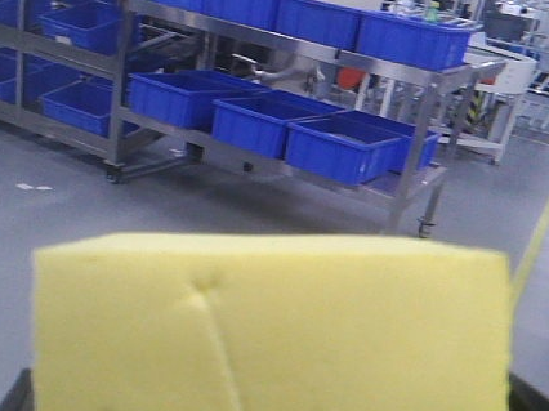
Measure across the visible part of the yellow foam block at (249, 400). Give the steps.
True size ≈ 6.0 cm
Opposite edges: (35, 399), (506, 403)
Size in the image = √((506 − 35)² + (403 − 399)²) = 471 px
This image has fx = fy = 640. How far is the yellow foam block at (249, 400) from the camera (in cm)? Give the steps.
Distance = focal length × true size / size in the image = 640 × 6.0 / 471 = 8.2 cm
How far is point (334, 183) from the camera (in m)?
2.446
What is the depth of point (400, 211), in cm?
241.0
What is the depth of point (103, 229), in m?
2.585
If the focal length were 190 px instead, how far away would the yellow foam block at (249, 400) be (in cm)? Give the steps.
Distance = focal length × true size / size in the image = 190 × 6.0 / 471 = 2.4 cm
